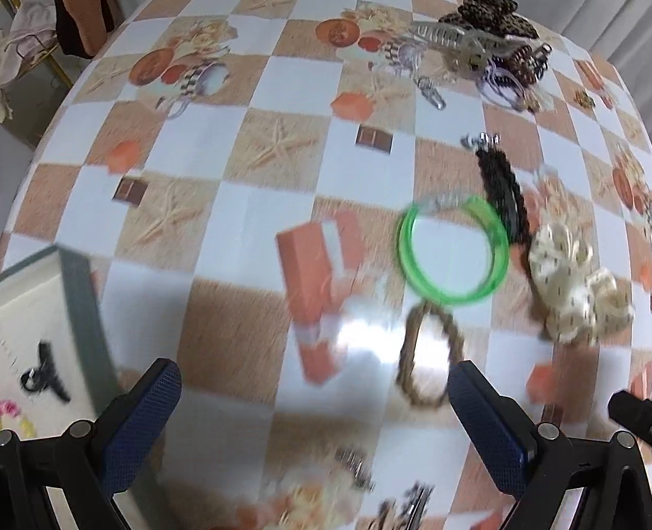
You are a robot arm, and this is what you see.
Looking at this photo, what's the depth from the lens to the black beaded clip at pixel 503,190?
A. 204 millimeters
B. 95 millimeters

A. 204 millimeters

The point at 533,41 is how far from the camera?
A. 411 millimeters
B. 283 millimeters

B. 283 millimeters

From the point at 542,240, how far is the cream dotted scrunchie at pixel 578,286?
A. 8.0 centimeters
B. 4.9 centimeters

B. 4.9 centimeters

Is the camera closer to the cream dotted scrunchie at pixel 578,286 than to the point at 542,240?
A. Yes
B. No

A. Yes

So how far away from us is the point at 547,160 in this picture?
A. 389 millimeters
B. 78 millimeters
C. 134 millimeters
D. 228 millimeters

D. 228 millimeters

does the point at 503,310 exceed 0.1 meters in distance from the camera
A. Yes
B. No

A. Yes

